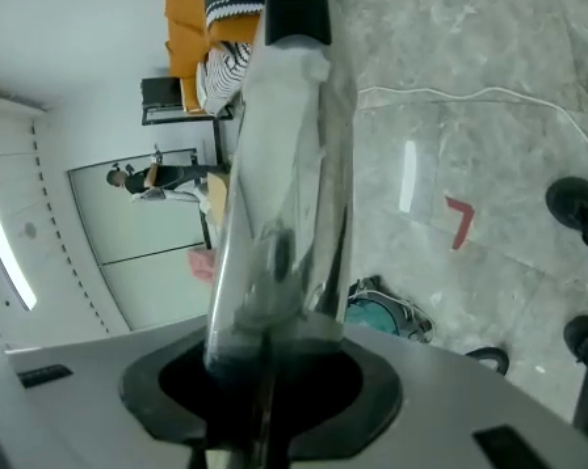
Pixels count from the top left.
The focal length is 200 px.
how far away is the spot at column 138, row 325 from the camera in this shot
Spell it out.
three hundred thirty-one centimetres
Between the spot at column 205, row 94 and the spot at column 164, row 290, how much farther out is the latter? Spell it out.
two hundred one centimetres
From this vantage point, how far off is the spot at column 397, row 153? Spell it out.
sixty-six centimetres
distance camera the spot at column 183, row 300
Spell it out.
three hundred sixty-eight centimetres
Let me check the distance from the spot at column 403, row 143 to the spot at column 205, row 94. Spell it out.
one hundred sixty-five centimetres
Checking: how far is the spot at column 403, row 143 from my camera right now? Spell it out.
sixty-three centimetres
